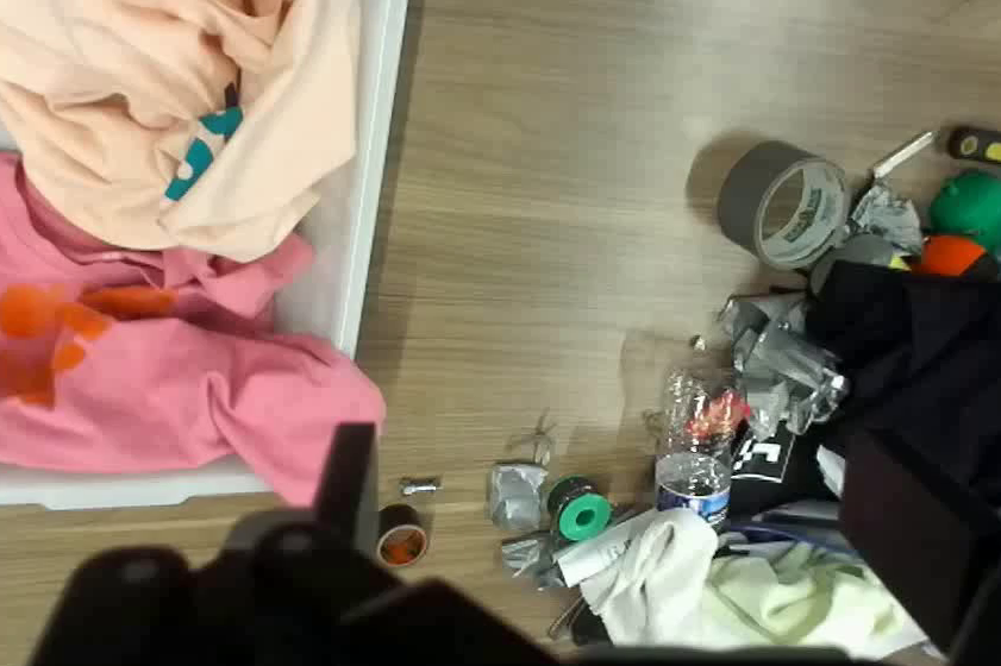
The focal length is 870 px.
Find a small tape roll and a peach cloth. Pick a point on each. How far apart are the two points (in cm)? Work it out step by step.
Small tape roll: at (775, 168), depth ≈ 64.3 cm
Peach cloth: at (114, 7), depth ≈ 41.7 cm
Offset across the image ≈ 40.1 cm
Depth offset = 64.3 - 41.7 = 22.6 cm
Distance = sqrt(offset across the image^2 + depth offset^2) = sqrt(40.1^2 + 22.6^2) = 46.0 cm
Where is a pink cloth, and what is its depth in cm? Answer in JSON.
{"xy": [104, 368], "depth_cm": 51.8}
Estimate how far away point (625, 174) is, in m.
0.65
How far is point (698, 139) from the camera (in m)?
0.65
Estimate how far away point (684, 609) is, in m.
0.77
